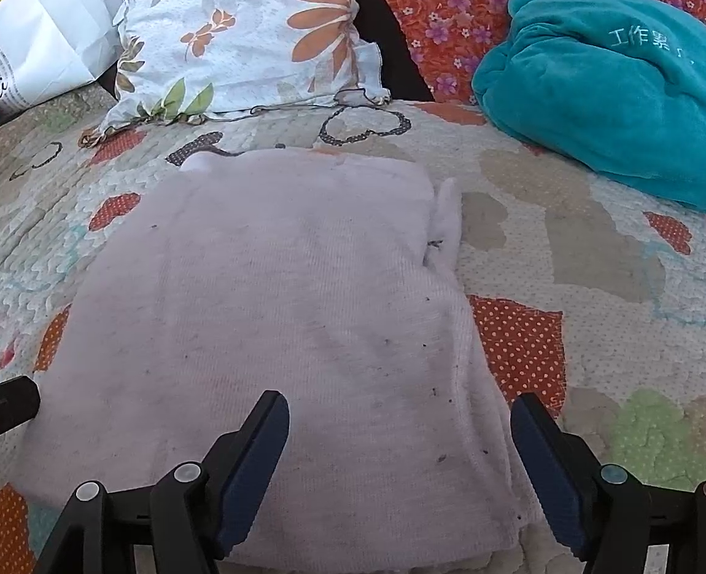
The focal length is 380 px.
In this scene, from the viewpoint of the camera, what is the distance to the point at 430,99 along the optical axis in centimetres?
50.0

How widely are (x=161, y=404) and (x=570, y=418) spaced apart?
0.584 feet

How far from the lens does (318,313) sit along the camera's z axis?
15.0 centimetres

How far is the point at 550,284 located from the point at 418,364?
138 mm

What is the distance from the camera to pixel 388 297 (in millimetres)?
145

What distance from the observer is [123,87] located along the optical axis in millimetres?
442

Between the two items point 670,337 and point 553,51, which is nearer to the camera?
point 670,337

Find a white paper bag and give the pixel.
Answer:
[32,45]

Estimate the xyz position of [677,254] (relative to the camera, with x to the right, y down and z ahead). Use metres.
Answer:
(0.277, -0.030, 0.236)

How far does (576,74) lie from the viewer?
0.270m

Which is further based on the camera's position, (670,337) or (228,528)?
(670,337)

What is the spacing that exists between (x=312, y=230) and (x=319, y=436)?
0.096 metres

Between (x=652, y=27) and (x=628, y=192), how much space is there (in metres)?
0.184

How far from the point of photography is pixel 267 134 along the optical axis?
1.269 feet

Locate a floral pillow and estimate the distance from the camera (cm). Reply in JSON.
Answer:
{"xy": [247, 15], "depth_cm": 37.5}

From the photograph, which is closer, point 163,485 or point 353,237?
point 163,485

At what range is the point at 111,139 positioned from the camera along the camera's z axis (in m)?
0.435

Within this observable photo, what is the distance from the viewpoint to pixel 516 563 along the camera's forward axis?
0.104 meters

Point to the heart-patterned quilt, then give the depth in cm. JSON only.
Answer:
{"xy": [621, 303], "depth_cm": 20.2}

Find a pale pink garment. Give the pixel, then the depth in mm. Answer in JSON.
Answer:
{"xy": [283, 328], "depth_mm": 146}

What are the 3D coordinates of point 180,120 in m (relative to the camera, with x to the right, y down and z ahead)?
(-0.239, -0.223, 0.439)
